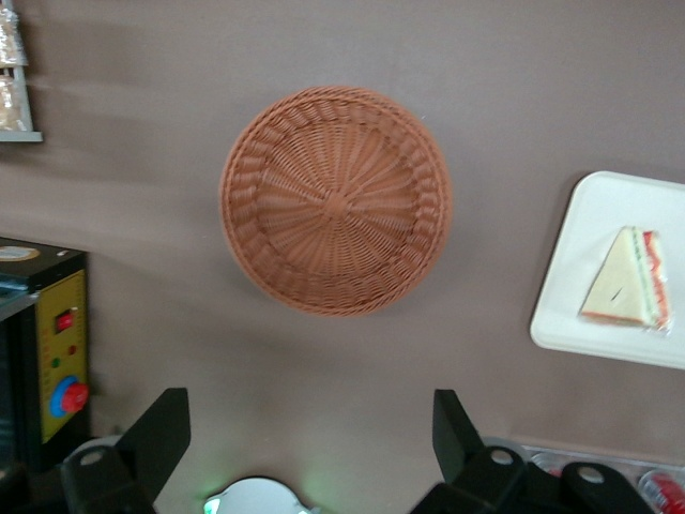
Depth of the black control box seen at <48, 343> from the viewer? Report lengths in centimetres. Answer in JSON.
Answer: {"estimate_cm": 54.6}
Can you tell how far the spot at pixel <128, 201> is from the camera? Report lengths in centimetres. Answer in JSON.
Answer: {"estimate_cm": 58.2}
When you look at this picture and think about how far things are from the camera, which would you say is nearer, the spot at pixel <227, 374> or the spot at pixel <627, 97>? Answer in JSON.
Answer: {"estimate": "spot at pixel <627, 97>"}
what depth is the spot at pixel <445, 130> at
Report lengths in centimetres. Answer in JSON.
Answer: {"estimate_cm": 54.7}
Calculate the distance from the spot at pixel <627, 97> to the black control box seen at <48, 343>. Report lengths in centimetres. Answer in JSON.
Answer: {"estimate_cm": 82.1}
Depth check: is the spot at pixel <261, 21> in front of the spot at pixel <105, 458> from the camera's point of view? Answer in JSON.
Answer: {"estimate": false}
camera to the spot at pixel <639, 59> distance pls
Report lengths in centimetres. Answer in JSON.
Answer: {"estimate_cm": 51.9}
